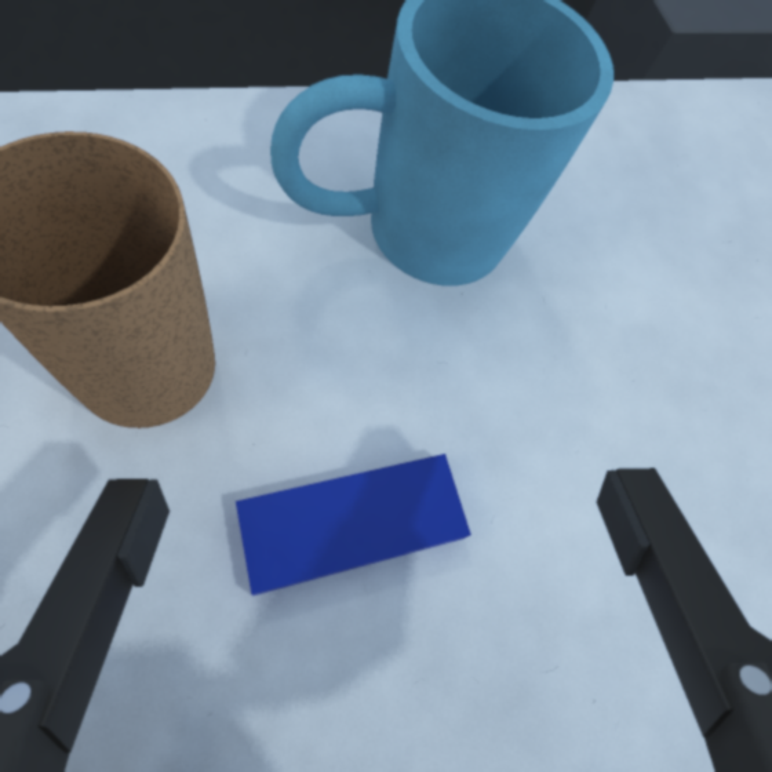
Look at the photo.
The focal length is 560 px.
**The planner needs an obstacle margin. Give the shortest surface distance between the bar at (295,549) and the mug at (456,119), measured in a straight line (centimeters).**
7.7

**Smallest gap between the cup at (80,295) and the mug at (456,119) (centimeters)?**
4.6

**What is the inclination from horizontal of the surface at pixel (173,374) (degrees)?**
89

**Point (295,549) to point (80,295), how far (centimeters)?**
11.3

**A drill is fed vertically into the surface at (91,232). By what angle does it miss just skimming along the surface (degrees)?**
1

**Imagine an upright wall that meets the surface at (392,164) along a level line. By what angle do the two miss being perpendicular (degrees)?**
88

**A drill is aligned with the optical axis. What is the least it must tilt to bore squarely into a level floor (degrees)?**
26

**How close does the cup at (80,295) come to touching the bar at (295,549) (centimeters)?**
3.8

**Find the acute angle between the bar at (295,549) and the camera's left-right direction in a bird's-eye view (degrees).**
15

